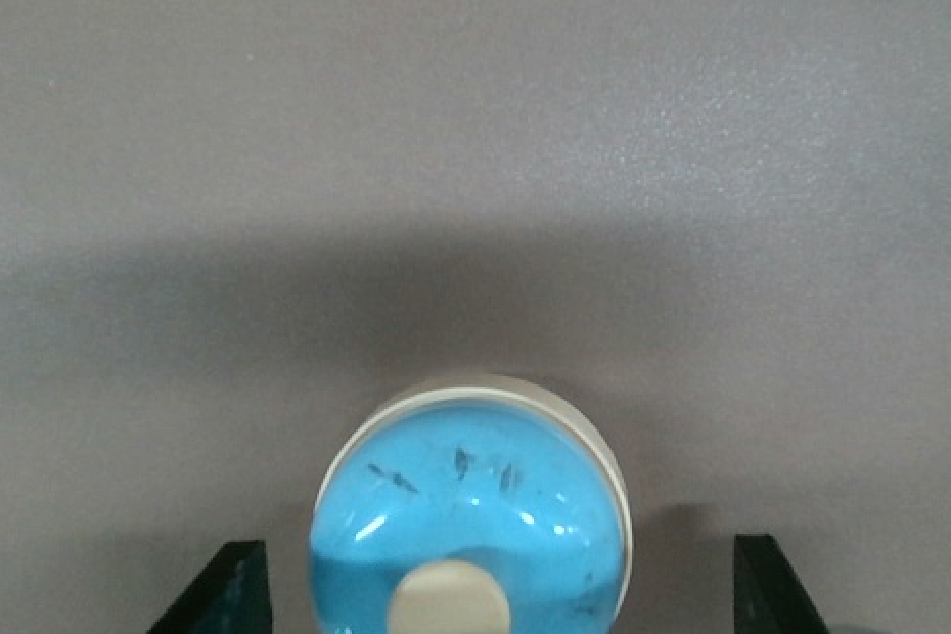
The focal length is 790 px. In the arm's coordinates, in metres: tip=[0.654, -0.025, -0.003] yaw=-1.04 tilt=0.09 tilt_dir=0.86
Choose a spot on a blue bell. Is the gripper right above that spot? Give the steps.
Blue bell: at (471, 575)
Spot straight below the gripper: (500, 553)
Offset right in the image ≈ 0.000 m
Offset up in the image ≈ 0.013 m (as if seen from straight overhead; perspective puts the point's pixel below the landing spot)
Image right, in the arm's axes = (cos(yaw), sin(yaw)) = (cos(-1.04), sin(-1.04)) = (0.506, -0.862)
Image up, in the arm's axes = (-sin(yaw), cos(yaw)) = (0.862, 0.506)
Move = offset right × image right + offset up × image up = 0.000 × (0.506, -0.862) + 0.013 × (0.862, 0.506) = (0.011, 0.007) m
Goal = tip + move = (0.654, -0.025) + (0.011, 0.007) = (0.665, -0.018) m
Distance to move = √(0.011² + 0.007²) = 0.013 m
Lined up (within 0.02 m)? 0.013 < 0.02, so yes
